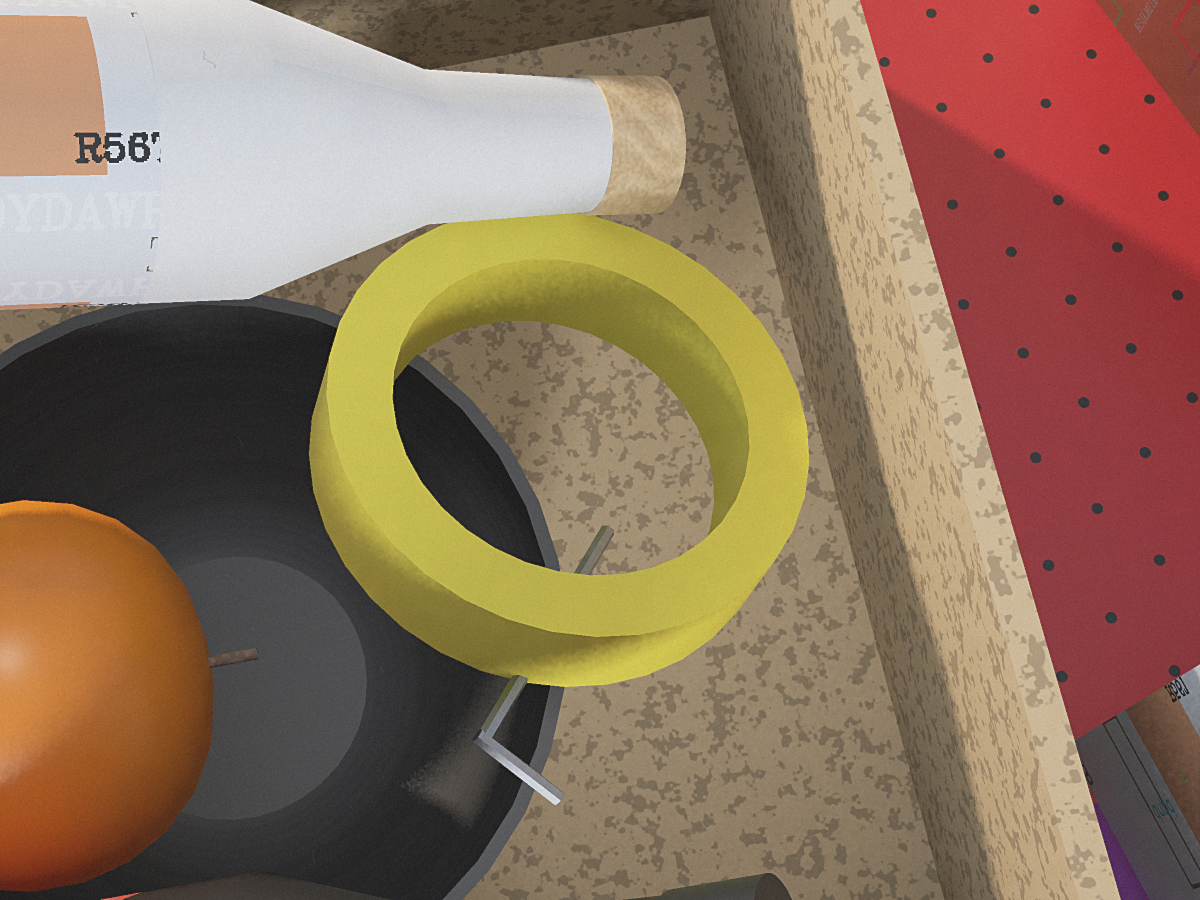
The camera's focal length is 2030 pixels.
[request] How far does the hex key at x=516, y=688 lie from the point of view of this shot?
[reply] 40.6 cm
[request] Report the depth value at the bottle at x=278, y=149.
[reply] 38.0 cm
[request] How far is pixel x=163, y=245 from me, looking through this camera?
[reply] 37.8 cm
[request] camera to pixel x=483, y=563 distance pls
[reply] 39.4 cm
